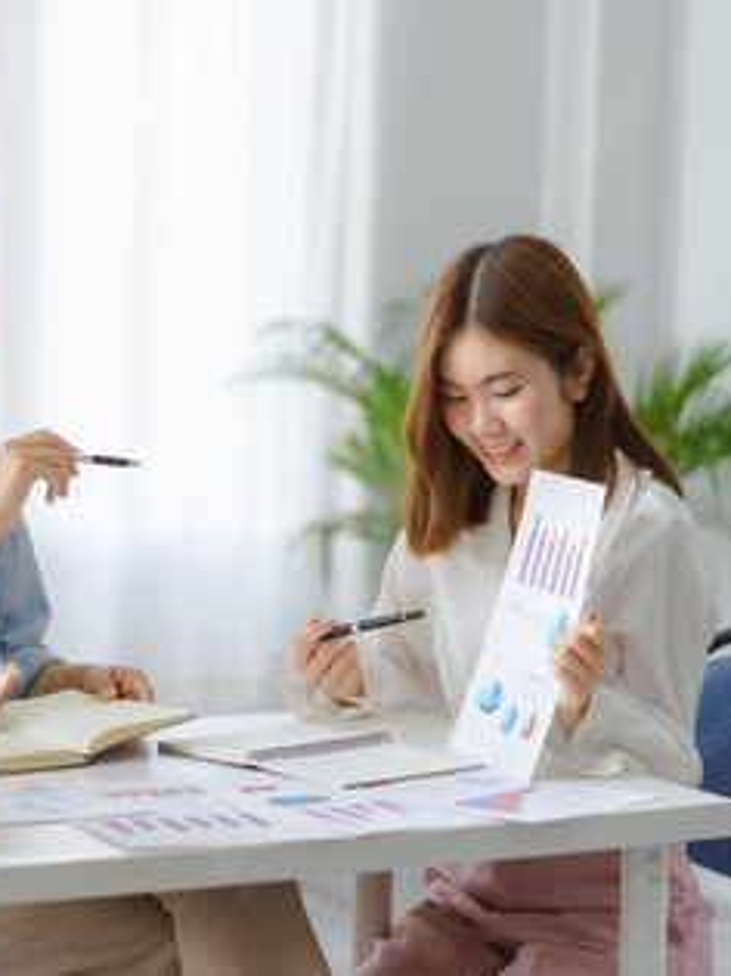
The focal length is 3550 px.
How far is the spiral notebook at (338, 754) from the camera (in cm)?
359.8
